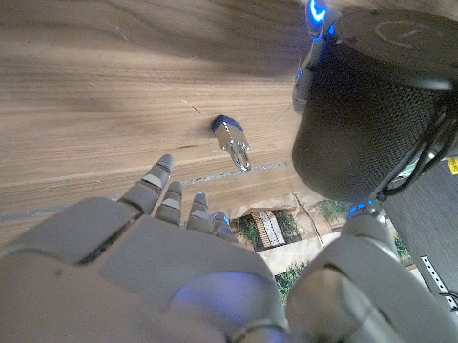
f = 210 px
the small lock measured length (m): 0.08
